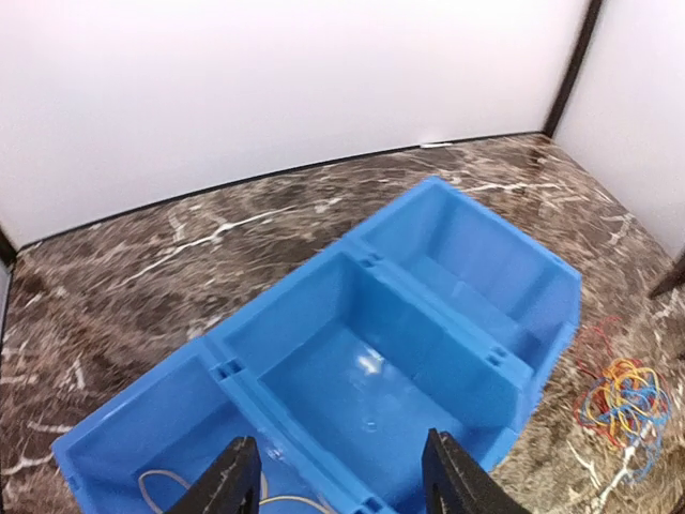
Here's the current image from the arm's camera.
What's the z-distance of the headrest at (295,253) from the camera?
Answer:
I don't see a headrest.
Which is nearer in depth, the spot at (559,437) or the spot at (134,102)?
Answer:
The spot at (559,437) is in front.
